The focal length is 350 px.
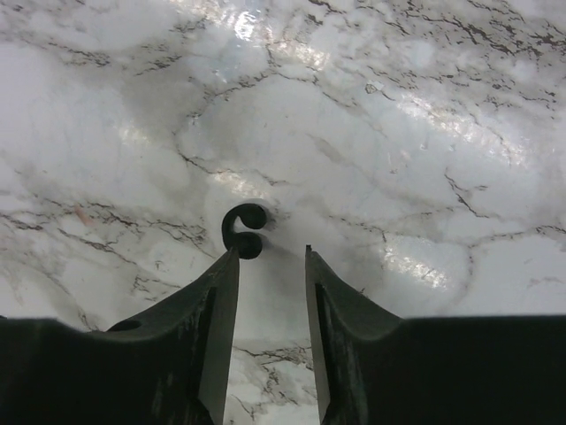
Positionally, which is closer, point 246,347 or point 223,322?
point 223,322

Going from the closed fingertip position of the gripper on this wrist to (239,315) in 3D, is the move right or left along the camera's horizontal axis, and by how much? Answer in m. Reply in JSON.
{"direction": "left", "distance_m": 0.019}

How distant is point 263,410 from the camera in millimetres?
206

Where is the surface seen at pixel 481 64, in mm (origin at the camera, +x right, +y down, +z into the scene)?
(81, -62, 142)

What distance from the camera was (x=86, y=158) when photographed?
0.18 metres

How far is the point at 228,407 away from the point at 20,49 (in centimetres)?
22.3

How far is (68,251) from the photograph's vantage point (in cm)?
19.5

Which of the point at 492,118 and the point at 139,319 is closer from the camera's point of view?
the point at 139,319

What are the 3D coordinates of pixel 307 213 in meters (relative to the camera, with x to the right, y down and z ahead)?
(0.011, 0.000, 0.169)

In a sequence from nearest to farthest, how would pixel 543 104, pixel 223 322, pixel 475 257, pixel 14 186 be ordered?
pixel 223 322 → pixel 543 104 → pixel 475 257 → pixel 14 186

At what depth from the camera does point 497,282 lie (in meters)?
0.17

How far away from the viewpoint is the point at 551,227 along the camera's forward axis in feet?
0.51

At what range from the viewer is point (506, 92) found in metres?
0.14

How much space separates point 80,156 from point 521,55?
20.8cm

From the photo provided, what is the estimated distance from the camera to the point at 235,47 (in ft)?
0.50

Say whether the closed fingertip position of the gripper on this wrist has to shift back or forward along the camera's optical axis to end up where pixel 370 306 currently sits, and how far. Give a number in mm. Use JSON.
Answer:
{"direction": "back", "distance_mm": 61}

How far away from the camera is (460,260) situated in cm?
16.5

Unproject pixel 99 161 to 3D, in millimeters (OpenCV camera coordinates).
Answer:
(-96, -27, 177)

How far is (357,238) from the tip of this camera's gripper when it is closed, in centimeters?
4.7

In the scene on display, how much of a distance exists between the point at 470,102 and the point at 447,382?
0.478ft

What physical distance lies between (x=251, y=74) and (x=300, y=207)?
0.213ft

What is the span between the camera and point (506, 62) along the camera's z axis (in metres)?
0.14

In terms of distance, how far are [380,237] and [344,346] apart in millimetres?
113

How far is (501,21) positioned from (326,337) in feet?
0.46

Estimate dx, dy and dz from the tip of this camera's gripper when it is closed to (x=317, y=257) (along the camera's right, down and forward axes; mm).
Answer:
(18, -3, -14)

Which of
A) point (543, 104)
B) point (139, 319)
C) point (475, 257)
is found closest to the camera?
point (139, 319)
